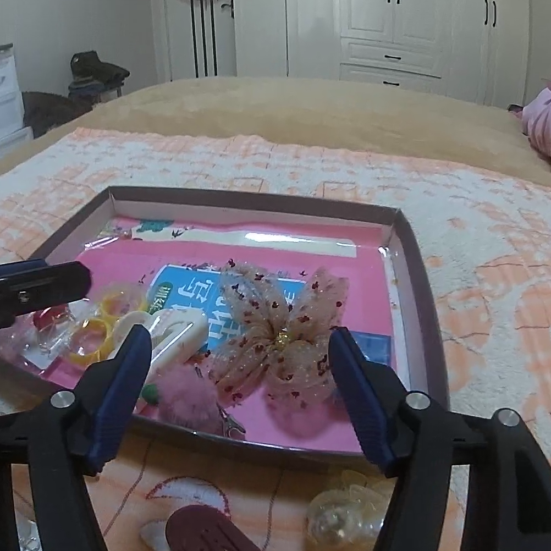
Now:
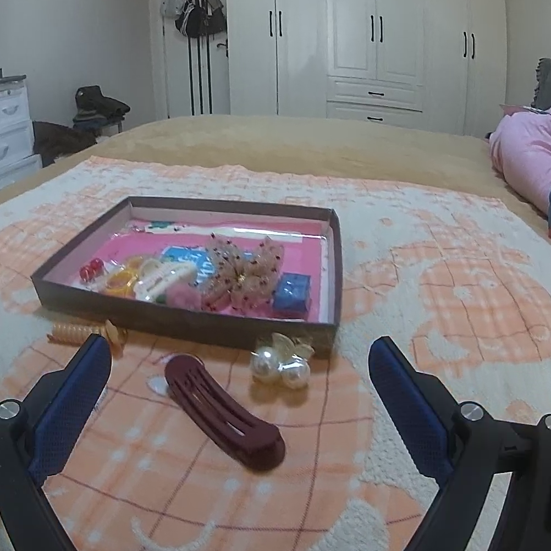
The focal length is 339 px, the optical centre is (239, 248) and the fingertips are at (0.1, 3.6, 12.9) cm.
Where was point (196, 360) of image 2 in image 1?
[216, 508]
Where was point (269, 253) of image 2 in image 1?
[325, 298]
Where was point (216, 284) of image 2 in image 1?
[241, 354]
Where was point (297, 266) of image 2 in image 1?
[356, 301]
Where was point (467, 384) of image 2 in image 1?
out of view
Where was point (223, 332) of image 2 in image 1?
[257, 454]
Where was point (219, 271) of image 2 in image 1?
[245, 330]
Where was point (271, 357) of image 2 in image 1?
[345, 521]
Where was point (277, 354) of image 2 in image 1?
[354, 515]
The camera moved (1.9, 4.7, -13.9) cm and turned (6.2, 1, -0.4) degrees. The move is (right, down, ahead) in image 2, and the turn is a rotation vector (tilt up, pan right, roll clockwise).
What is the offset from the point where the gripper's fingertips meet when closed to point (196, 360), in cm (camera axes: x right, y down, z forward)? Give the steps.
In image 1: (216, 508)
Lens distortion: too large to triangulate
Depth by eye ~ 24.4 cm
Right of the camera ~ -3.3 cm
Down from the camera ~ 8.4 cm
From the fingertips = (right, down, depth) - fingertips = (-3.3, 8.4, 24.4) - (0.1, 3.6, 12.9) = (-3.4, 4.8, 11.5) cm
Between the fingers? no
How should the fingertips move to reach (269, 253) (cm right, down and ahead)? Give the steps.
In image 1: (325, 298)
Lens distortion: small
Corrected for the turn = (325, 298) rotated by (-6.2, -1, 0.4) degrees = (320, 337)
Disparity in y = 337 - 253 = 84 px
Pixels from centre = 337 - 248 = 89 px
Depth = (focal length * move down - pixels from centre * move ahead) / disparity = (339 * 4.7 - 89 * (-13.9)) / 84 = (1593.3 - (-1237.1)) / 84 = 2830.4 / 84 = 33.7 cm
Right of the camera = (x - centre x) * depth / focal length = (269 - 239) * 33.7 / 339 = 3.0 cm
Down from the camera = (y - centre y) * depth / focal length = (253 - 248) * 33.7 / 339 = 0.5 cm
From the fingertips = (right, down, depth) - fingertips = (3.0, 0.5, 33.7) - (0.1, 3.6, 12.9) = (2.9, -3.1, 20.8) cm
Between the fingers? no
